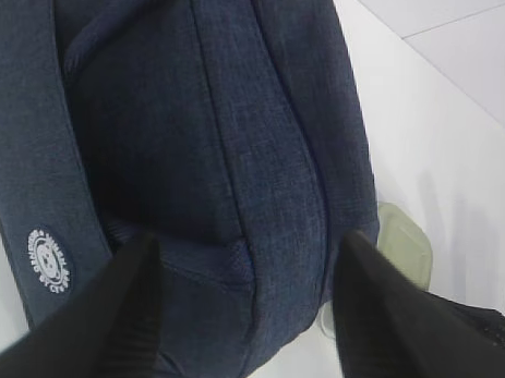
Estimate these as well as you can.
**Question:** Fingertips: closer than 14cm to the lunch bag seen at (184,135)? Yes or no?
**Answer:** Yes

